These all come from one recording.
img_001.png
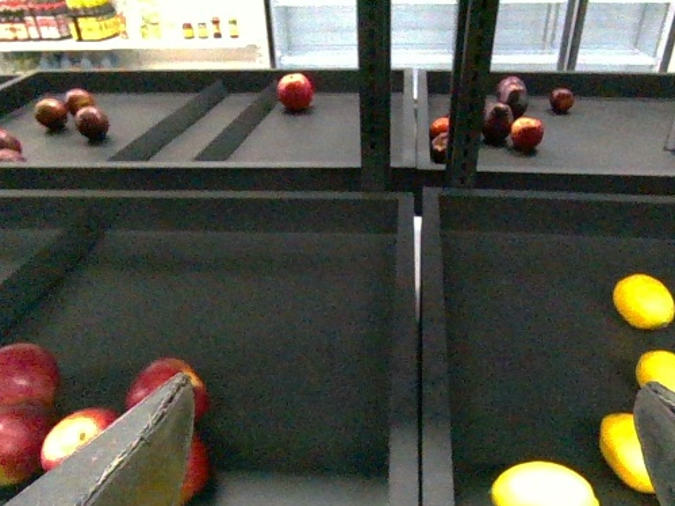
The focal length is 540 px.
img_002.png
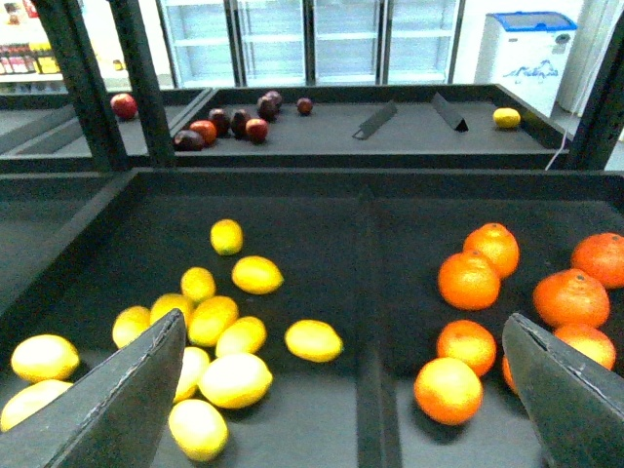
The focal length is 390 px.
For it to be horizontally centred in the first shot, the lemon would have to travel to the left.
